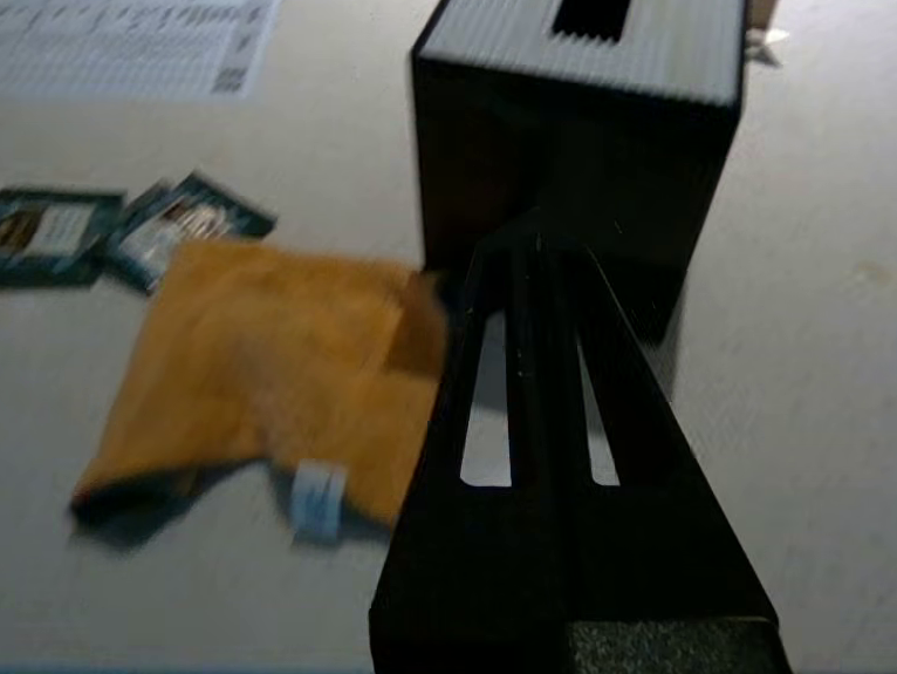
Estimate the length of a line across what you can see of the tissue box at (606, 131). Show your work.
True size: about 12.6 cm
Endpoints: (414, 110), (729, 145)
Apparent size = sqrt((729 - 414)^2 + (145 - 110)^2) = 317 px
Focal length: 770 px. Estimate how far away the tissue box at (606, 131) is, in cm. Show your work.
Distance = focal length * true size / apparent size = 770 * 12.6 / 317 = 30.6 cm
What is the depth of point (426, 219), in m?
0.362
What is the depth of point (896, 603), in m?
0.315
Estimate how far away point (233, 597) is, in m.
0.301
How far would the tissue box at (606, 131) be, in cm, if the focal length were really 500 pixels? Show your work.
Distance = focal length * true size / apparent size = 500 * 12.6 / 317 = 19.9 cm
